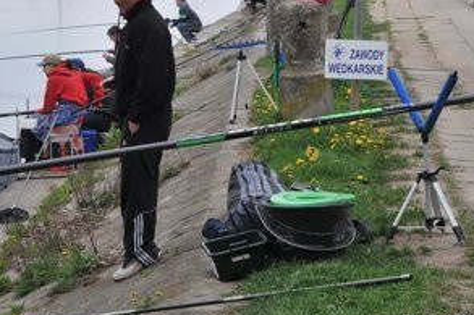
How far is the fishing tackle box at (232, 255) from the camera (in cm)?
745.7
